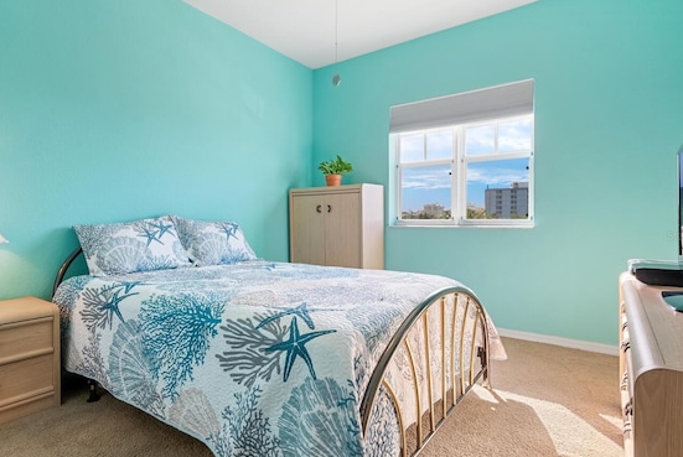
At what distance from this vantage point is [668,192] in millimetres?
2762

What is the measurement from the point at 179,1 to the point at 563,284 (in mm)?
3771

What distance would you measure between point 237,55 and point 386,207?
6.62 feet

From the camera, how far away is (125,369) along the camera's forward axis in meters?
1.69

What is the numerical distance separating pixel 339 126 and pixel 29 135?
279cm

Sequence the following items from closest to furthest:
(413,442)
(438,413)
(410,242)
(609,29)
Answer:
(413,442) < (438,413) < (609,29) < (410,242)

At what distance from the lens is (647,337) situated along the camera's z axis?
93 centimetres

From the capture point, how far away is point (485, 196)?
11.6 ft

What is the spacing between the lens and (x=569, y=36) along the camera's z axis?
307 cm

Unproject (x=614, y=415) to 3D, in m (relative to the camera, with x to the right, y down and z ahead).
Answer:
(1.39, 0.96, 2.04)

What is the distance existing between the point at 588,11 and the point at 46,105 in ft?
12.5

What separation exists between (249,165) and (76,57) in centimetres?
158

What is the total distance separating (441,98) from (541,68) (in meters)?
0.80

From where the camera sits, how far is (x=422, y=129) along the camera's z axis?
3.75 m

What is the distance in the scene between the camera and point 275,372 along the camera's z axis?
1.18 meters

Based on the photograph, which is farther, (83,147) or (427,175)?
(427,175)

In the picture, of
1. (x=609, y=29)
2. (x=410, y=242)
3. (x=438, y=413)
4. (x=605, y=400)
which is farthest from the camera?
(x=410, y=242)

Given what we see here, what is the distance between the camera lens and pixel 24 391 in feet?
6.10

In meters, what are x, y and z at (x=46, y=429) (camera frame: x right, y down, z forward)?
(-1.42, 0.97, 1.76)

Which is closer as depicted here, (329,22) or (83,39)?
(83,39)

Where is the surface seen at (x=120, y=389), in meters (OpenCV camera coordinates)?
(-1.02, 0.74, 1.71)

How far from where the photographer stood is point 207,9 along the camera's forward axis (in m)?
3.17

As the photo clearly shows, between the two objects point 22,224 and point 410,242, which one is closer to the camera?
point 22,224
